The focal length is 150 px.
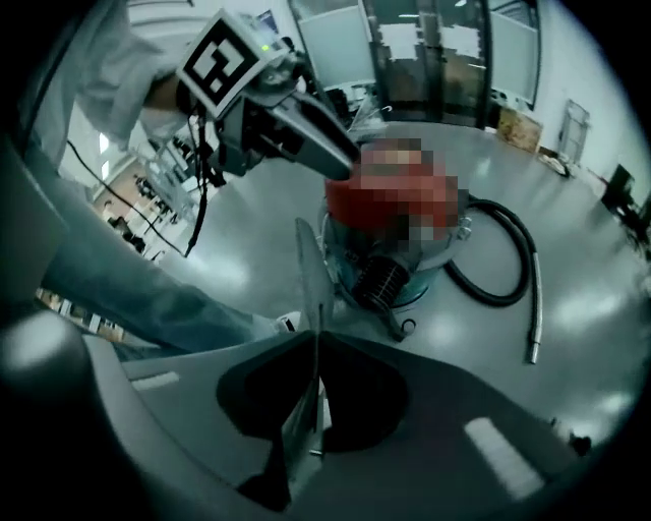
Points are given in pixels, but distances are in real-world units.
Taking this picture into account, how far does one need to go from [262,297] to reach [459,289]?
0.817m

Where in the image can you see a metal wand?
[536, 315]

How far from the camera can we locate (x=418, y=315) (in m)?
0.440

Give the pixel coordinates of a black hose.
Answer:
(525, 273)

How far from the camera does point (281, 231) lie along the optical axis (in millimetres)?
905

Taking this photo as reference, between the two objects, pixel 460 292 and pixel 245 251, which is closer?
pixel 460 292

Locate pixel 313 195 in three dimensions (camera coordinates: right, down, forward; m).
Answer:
(-0.062, -0.425, 1.024)

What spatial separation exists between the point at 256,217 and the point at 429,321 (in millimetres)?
1188

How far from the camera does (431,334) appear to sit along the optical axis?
397mm

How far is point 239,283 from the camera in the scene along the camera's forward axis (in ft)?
2.581

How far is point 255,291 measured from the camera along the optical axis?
0.727m

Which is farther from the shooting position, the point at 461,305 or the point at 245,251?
the point at 245,251

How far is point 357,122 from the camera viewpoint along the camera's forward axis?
5.808 feet

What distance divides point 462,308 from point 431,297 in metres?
0.117

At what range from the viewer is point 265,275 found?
758 mm

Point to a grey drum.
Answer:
(416, 255)

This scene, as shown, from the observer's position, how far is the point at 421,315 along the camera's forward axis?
1.434ft

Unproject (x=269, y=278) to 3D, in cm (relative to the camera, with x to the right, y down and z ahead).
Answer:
(-26.9, 10.8, 74.2)

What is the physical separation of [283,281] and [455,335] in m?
0.709
